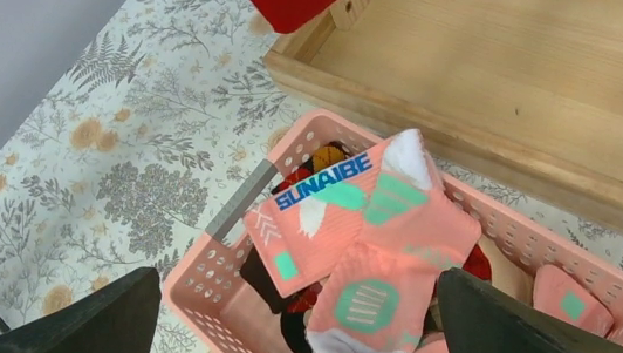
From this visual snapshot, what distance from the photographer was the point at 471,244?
0.378 m

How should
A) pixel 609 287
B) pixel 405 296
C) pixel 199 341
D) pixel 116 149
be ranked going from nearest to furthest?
pixel 609 287
pixel 405 296
pixel 199 341
pixel 116 149

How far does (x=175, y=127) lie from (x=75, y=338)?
0.530 m

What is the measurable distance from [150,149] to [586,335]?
22.19 inches

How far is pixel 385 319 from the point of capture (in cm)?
36.7

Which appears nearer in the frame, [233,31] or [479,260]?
[479,260]

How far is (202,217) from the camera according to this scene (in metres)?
0.530

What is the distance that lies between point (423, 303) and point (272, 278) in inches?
5.01

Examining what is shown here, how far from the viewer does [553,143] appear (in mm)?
447

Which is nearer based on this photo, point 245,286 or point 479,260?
point 479,260

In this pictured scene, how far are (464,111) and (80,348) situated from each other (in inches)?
17.61

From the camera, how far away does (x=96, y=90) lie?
2.221 feet

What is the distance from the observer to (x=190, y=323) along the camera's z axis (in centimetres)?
38.4

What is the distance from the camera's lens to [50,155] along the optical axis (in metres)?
0.648

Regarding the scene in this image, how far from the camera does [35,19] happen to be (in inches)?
27.86

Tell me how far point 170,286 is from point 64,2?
0.527 m

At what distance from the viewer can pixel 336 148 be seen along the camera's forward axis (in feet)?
1.493

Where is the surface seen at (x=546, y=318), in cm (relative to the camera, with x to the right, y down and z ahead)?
(4.8, 2.9, 10.2)

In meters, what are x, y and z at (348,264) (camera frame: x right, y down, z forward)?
(0.029, 0.071, 0.405)

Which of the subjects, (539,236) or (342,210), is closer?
(539,236)

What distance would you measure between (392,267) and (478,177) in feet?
0.404

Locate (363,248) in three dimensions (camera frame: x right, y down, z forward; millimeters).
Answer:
(42, 59, 410)

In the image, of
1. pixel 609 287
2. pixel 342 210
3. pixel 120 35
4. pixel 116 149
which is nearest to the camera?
pixel 609 287
